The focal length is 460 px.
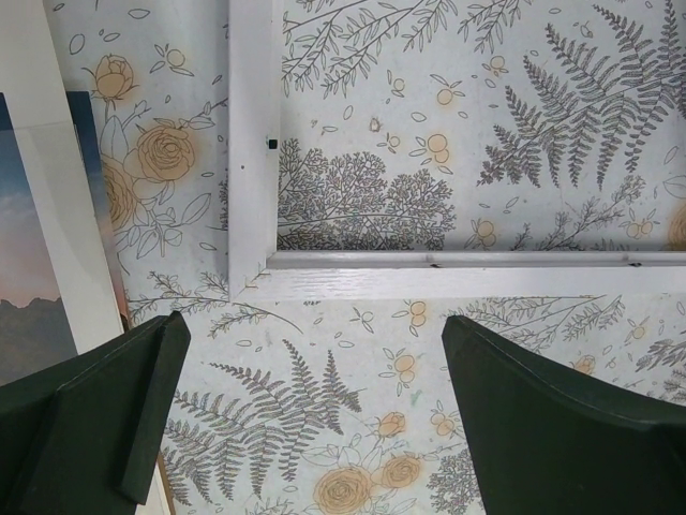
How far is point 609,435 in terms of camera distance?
6.8 centimetres

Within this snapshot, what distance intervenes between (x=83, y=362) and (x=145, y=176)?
0.146 m

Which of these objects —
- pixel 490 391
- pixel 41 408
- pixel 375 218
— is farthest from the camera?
pixel 375 218

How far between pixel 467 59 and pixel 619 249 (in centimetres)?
16.1

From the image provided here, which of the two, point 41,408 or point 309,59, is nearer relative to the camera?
point 41,408

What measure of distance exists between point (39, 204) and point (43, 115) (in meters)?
0.041

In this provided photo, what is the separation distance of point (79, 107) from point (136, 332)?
0.140 metres

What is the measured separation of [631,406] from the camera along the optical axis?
0.075m

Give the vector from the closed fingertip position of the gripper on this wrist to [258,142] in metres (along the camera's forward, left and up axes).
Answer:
(0.054, 0.028, 0.071)

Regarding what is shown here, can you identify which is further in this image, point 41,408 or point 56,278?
point 56,278

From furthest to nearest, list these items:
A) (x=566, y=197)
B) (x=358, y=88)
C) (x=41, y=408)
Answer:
(x=566, y=197) → (x=358, y=88) → (x=41, y=408)

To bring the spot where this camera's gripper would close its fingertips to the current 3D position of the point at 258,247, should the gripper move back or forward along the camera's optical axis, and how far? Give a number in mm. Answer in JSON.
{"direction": "forward", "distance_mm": 70}

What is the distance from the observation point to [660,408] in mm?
75

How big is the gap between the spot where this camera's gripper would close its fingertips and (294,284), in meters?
0.081

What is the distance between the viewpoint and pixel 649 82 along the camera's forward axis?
0.906 feet

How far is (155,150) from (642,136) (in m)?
0.280

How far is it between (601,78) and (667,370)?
0.721 feet

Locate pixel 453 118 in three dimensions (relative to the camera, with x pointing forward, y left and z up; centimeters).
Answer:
(25.2, -6.0, 7.5)

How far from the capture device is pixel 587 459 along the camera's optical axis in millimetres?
73

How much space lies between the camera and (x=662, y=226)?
1.012 feet

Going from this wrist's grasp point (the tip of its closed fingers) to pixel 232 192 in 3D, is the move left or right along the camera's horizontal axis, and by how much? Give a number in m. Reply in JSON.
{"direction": "left", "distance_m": 0.041}

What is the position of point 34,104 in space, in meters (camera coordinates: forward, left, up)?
(0.199, 0.139, 0.069)

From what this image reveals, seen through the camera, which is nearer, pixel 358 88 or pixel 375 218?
pixel 358 88

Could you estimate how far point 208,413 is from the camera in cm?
26.5

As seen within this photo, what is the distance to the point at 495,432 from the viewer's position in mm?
109

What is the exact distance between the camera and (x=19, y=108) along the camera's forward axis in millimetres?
198

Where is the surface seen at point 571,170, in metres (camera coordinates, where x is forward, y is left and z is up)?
(0.279, -0.135, 0.052)
